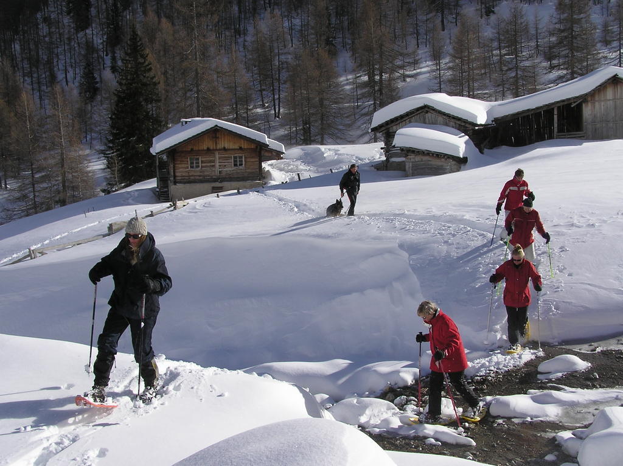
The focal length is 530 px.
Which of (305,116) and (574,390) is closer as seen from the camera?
(574,390)

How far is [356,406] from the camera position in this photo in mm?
5805

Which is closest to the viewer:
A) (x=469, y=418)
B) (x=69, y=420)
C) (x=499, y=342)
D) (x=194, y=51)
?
(x=69, y=420)

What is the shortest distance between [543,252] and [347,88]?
55.9 m

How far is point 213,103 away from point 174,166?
1935 cm

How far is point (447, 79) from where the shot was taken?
181 ft

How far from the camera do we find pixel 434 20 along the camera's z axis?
74875 mm

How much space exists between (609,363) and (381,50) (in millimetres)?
51996

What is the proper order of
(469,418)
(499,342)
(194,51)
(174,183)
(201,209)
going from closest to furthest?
(469,418), (499,342), (201,209), (174,183), (194,51)

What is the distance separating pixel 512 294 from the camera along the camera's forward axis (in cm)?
699

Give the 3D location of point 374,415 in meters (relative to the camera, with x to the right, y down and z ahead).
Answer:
(0.68, 1.96, 5.67)

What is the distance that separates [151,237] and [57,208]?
2546cm

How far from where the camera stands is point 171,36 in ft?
209

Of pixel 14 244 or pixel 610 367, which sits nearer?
pixel 610 367

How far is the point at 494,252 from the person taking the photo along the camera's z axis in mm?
9422

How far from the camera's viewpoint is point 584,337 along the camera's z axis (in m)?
7.23

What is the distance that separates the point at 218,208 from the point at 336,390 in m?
12.7

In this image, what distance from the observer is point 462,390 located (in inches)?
215

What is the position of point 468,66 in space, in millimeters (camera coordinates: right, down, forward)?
(15231, -16114, 51125)

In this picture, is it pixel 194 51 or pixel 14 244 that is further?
pixel 194 51

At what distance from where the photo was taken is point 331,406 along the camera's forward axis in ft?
20.4

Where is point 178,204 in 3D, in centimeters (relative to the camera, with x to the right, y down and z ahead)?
(-526, -112, 2091)

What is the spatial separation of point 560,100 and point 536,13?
48339 mm
